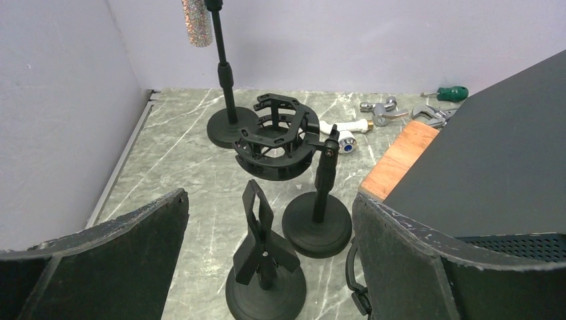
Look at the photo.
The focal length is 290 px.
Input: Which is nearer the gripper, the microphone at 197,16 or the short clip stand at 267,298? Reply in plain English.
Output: Among the short clip stand at 267,298 and the microphone at 197,16, the end effector's fingertips are closer to the short clip stand.
